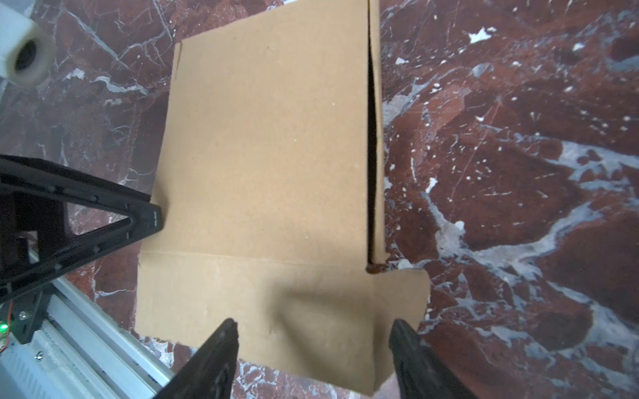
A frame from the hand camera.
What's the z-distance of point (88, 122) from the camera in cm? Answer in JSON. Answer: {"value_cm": 29.9}
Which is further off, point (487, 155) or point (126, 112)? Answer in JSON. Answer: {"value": "point (126, 112)"}
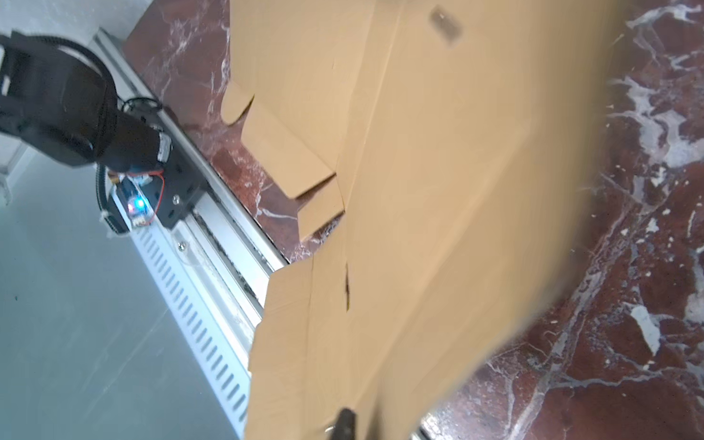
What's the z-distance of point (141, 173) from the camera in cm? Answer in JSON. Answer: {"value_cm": 39.6}
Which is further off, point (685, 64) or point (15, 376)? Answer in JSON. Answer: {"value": "point (15, 376)"}
